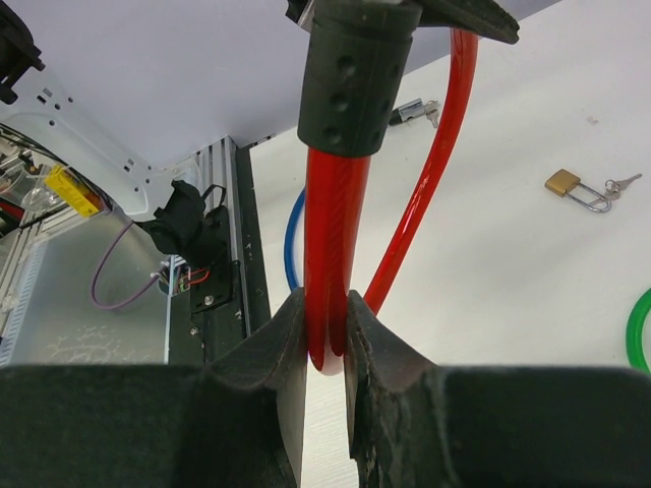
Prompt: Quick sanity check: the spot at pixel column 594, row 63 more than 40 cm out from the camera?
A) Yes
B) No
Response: A) Yes

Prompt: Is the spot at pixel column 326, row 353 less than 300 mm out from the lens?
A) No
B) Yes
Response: B) Yes

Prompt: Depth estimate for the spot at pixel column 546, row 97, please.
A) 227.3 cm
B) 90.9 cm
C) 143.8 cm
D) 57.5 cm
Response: D) 57.5 cm

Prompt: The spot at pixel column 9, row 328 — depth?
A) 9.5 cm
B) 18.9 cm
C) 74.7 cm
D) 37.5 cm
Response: C) 74.7 cm

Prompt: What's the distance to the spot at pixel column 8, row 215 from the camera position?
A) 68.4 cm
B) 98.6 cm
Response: B) 98.6 cm

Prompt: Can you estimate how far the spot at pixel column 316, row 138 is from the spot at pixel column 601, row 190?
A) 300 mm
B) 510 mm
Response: B) 510 mm

